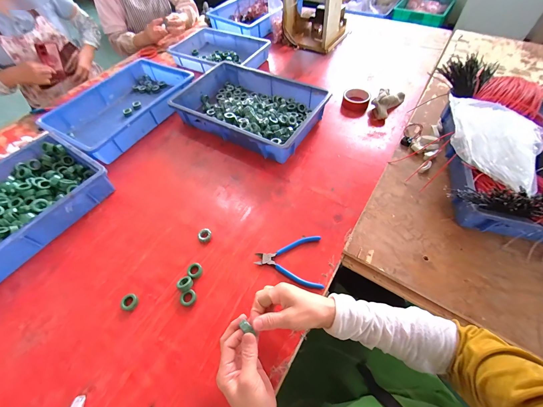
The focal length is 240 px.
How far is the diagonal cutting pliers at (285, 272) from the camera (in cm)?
51.0
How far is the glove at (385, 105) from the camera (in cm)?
76.8
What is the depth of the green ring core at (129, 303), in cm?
47.8
